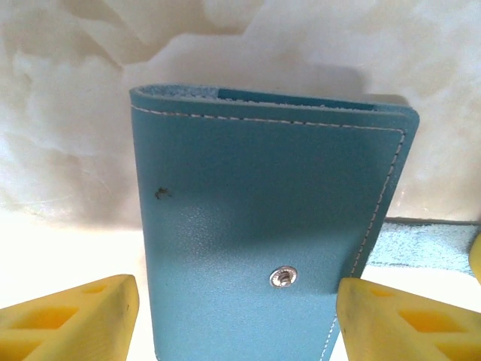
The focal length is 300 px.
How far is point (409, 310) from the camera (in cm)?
7.0
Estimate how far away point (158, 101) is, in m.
0.07
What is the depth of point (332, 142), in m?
0.07
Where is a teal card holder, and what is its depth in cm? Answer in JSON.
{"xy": [255, 226], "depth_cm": 8.2}
